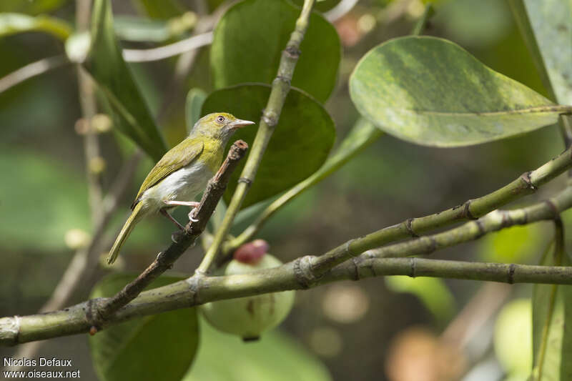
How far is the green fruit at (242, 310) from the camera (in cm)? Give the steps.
Opposite edges: (273, 256), (224, 333)
Real size ≈ 4.9 cm
Size in pixels = √((273 - 224)² + (333 - 256)²) = 91 px
Focal length ≈ 8600 px
Distance from the camera = focal length · real size / size in pixels = 8600 · 4.9 / 91 = 463.1 cm
